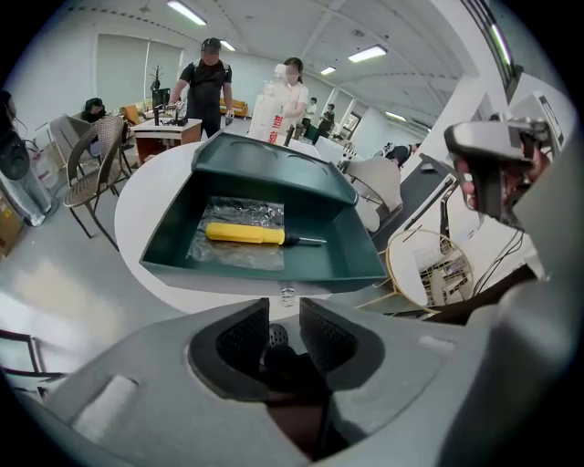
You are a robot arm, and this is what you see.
From where the picture was taken, the surface at (327, 190) is about twenty centimetres away.
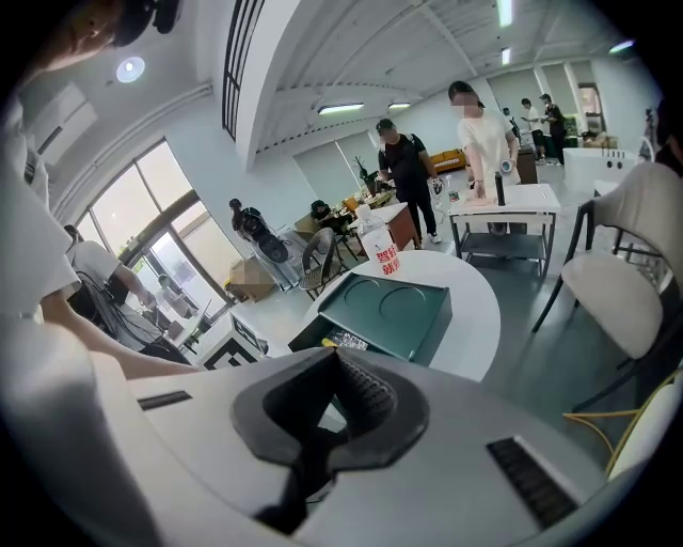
From where the picture was taken, the surface at (409, 171) is about one hundred forty-five centimetres away.
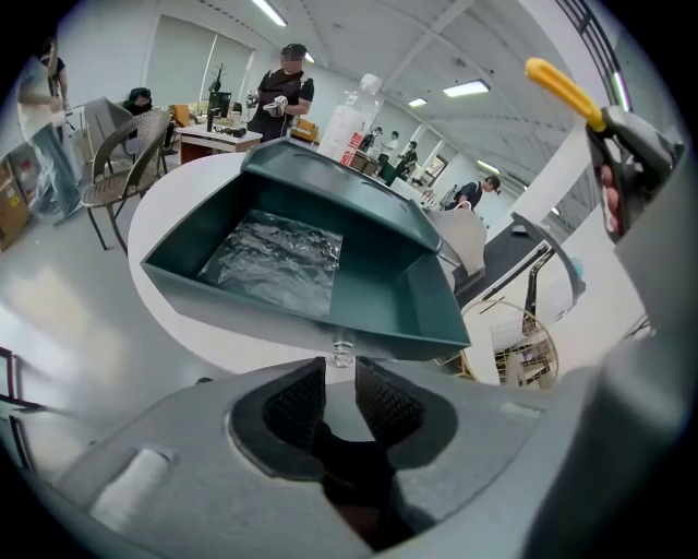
From where the picture was taken, the surface at (468, 278) is about eighty-one centimetres away.
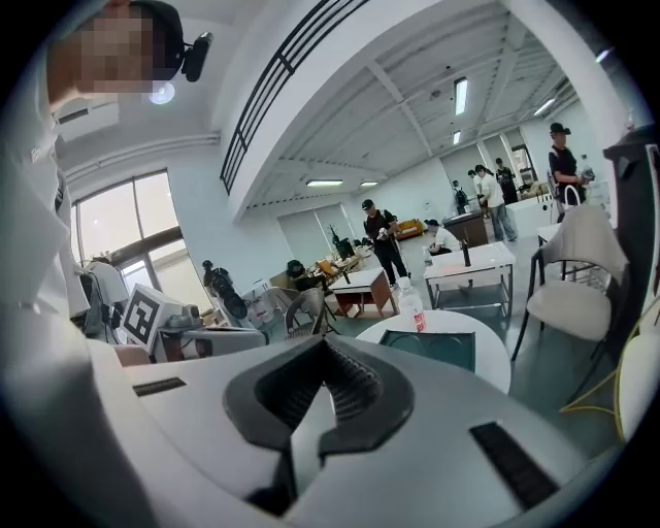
From where the picture was taken, the surface at (288, 312) is about one hundred fifty-three centimetres away.
